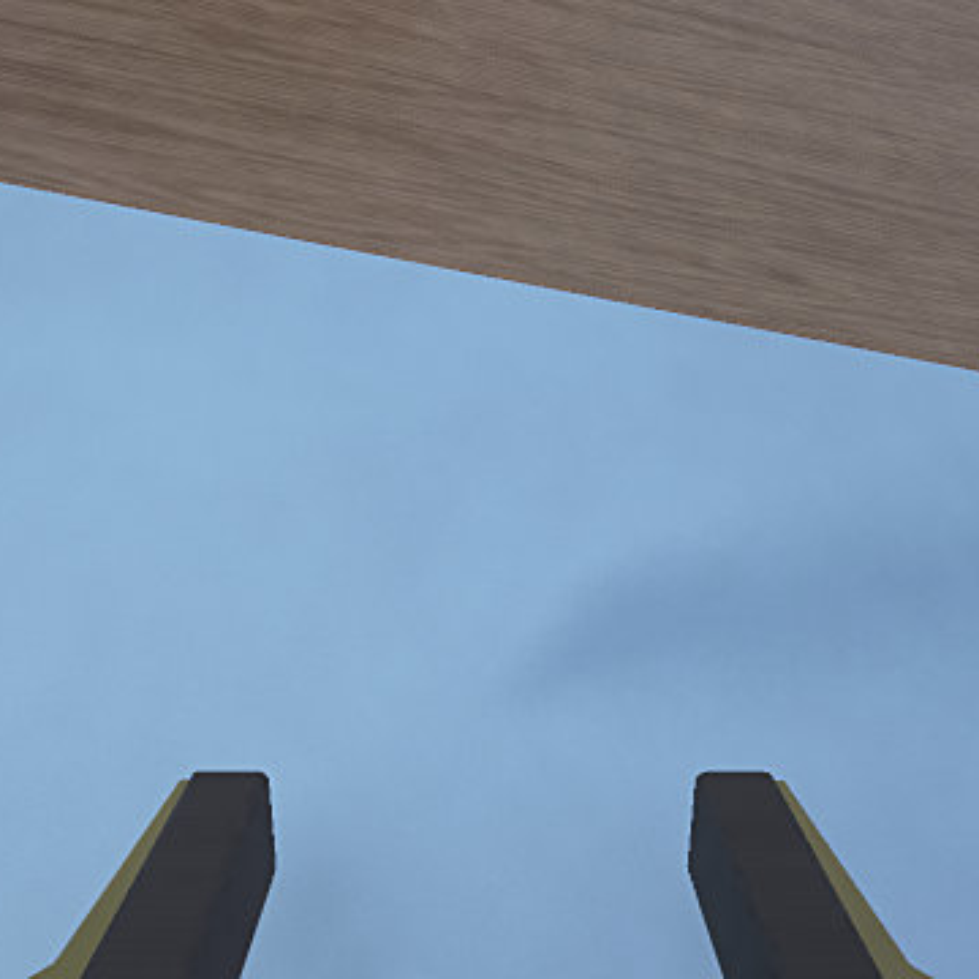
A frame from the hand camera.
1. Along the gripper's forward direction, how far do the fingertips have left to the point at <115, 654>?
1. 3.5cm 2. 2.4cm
1
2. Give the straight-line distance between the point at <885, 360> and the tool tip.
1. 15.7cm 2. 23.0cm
1
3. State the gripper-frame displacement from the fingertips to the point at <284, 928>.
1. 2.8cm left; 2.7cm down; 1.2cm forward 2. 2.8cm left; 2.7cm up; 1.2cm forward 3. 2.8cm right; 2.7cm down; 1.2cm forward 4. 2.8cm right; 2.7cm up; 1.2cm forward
1
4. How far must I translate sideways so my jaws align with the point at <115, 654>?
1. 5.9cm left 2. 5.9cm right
1
